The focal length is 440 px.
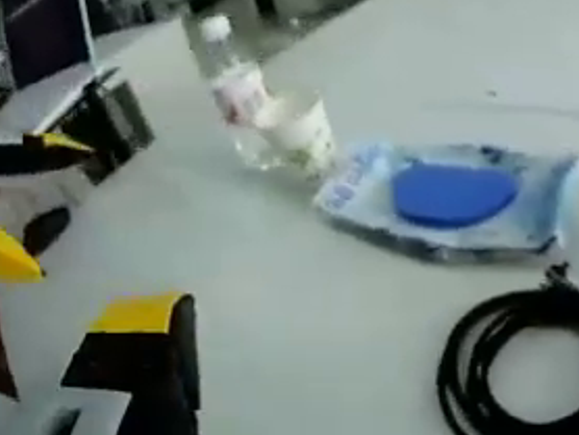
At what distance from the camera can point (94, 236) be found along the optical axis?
561 millimetres

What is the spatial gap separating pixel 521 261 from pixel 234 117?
321mm

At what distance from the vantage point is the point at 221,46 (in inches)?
17.08

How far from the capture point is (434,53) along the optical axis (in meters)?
0.586

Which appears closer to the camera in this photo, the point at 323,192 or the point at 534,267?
the point at 534,267

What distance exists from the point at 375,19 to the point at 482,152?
570 millimetres

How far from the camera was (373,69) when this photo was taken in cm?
62.1

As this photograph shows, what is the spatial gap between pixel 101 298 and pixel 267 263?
20.7 centimetres

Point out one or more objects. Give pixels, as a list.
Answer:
- cable [530,377]

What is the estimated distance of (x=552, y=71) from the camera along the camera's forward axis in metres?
0.426

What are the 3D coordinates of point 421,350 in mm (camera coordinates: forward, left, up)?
(263, -76, -86)

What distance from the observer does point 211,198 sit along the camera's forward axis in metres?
0.510

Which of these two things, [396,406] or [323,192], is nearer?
[396,406]

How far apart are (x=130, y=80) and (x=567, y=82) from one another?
6.029 ft

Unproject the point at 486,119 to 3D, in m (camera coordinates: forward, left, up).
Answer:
(0.412, -0.200, 0.098)

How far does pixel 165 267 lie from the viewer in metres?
0.446

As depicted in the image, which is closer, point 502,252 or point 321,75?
point 502,252

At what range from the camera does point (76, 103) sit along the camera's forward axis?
0.648 metres
